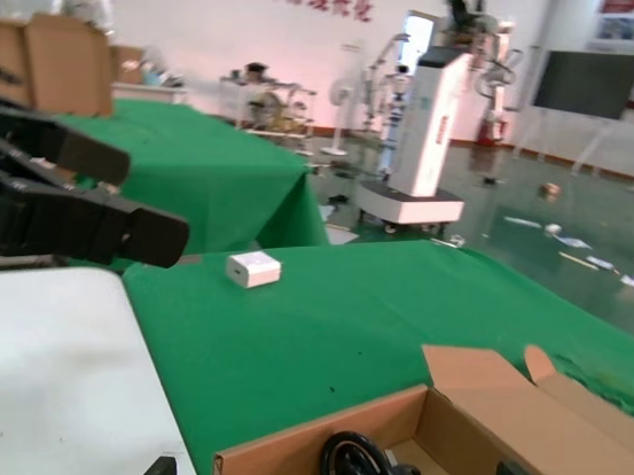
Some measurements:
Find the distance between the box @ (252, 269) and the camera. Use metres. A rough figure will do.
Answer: About 0.55 metres
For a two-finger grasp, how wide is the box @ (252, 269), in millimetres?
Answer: About 67 millimetres
